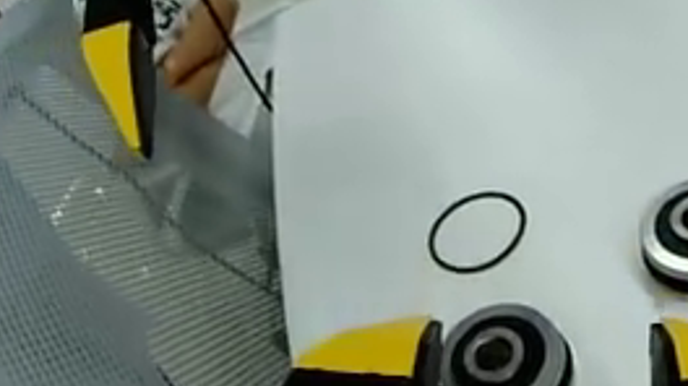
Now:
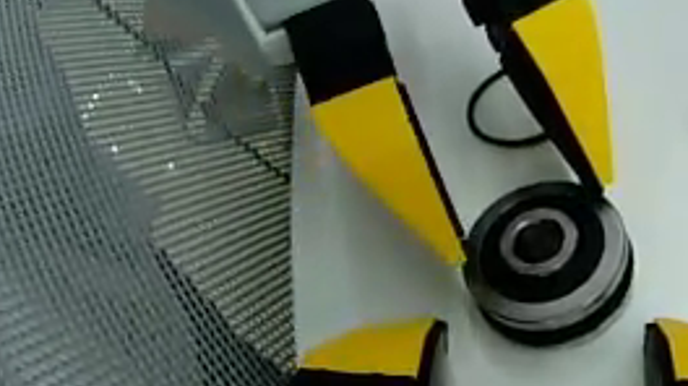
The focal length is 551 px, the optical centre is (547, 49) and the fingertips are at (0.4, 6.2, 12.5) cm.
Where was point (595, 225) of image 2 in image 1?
[537, 338]
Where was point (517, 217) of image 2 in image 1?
[475, 336]
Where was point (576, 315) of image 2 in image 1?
out of view
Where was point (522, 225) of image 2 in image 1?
[480, 343]
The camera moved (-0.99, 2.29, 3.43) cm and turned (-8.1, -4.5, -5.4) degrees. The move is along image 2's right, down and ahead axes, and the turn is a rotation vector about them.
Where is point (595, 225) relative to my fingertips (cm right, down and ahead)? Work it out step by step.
Match in image 1: (537, 338)
Lens distortion: too large to triangulate
Depth by eye ≈ 13.1 cm
Right of the camera = (x − centre x) × depth / focal length = (595 − 547) × 13.1 / 551 = 1.1 cm
Down from the camera = (y − centre y) × depth / focal length = (225 − 49) × 13.1 / 551 = 4.2 cm
Offset = (right, down, depth) − fingertips = (1.1, 4.2, 13.1) − (0.4, 6.2, 12.5) = (0.7, -2.0, 0.6) cm
Would the fingertips close on that exact spot? no
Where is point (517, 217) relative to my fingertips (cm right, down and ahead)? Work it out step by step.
Match in image 1: (475, 336)
Lens distortion: too large to triangulate
Depth by eye ≈ 13.7 cm
Right of the camera = (x − centre x) × depth / focal length = (517 − 547) × 13.7 / 551 = -0.7 cm
Down from the camera = (y − centre y) × depth / focal length = (217 − 49) × 13.7 / 551 = 4.2 cm
Offset = (right, down, depth) − fingertips = (-0.7, 4.2, 13.7) − (0.4, 6.2, 12.5) = (-1.1, -2.0, 1.2) cm
Would the fingertips close on that exact spot? no
